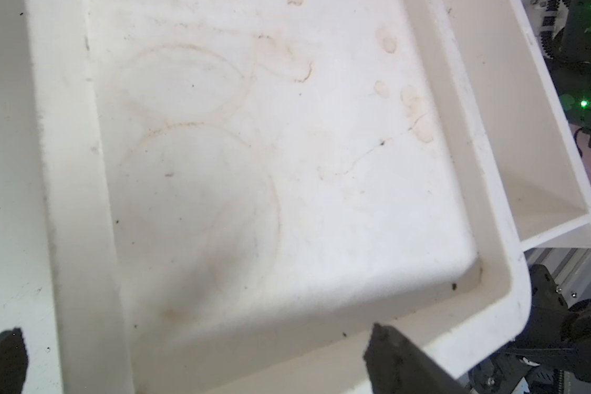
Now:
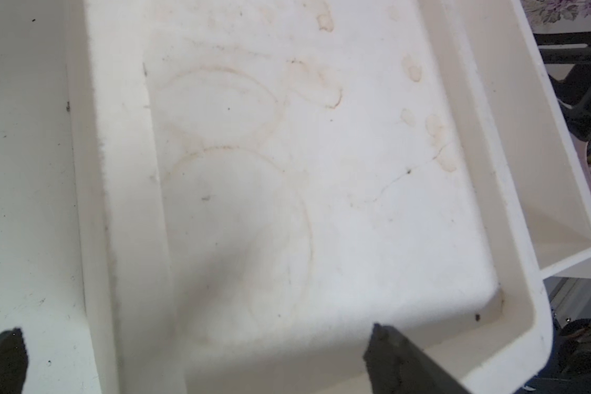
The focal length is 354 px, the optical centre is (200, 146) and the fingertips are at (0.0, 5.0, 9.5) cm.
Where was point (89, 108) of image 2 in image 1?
[31, 83]
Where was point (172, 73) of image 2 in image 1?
[133, 52]
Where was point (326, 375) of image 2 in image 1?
[294, 345]
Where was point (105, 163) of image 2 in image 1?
[44, 135]
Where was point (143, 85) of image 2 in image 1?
[85, 59]
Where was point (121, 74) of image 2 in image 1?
[61, 48]
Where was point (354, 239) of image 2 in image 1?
[324, 211]
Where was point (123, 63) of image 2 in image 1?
[64, 37]
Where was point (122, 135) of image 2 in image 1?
[62, 108]
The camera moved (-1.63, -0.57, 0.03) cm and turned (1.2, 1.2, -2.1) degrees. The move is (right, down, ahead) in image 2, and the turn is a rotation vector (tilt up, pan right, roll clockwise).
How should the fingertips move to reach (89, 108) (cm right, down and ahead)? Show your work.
Same point in image 1: (31, 83)
Lens distortion: small
With the camera's turn undone = (31, 83) rotated by (-1.2, -1.2, 2.1) degrees = (25, 84)
Parallax in x = 25 - 89 = -64 px
Pixels from centre = 25 - 200 = -175 px
Depth = (focal length * move right - pixels from centre * move ahead) / parallax = (354 * (-1.63) - (-175) * 0.03) / (-64) = (-577.02 - (-5.25)) / (-64) = -571.77 / (-64) = 8.9 cm
Right of the camera = (x - centre x) * depth / focal length = (89 - 200) * 8.9 / 354 = -2.8 cm
Down from the camera = (y - centre y) * depth / focal length = (108 - 146) * 8.9 / 354 = -1.0 cm
Offset = (right, down, depth) - fingertips = (-2.8, -1.0, 8.9) - (0.0, 5.0, 9.5) = (-2.8, -6.0, -0.6) cm
Between the fingers? no
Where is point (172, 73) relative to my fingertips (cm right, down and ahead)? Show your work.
Same point in image 1: (133, 52)
Lens distortion: small
With the camera's turn undone = (133, 52) rotated by (-1.2, -1.2, 2.1) degrees = (129, 57)
Parallax in x = 129 - 172 = -43 px
Pixels from centre = 129 - 200 = -71 px
Depth = (focal length * move right - pixels from centre * move ahead) / parallax = (354 * (-1.63) - (-71) * 0.03) / (-43) = (-577.02 - (-2.13)) / (-43) = -574.89 / (-43) = 13.4 cm
Right of the camera ≈ -1.1 cm
Down from the camera ≈ -2.6 cm
Offset = (right, down, depth) - fingertips = (-1.1, -2.6, 13.4) - (0.0, 5.0, 9.5) = (-1.1, -7.6, 3.9) cm
Between the fingers? no
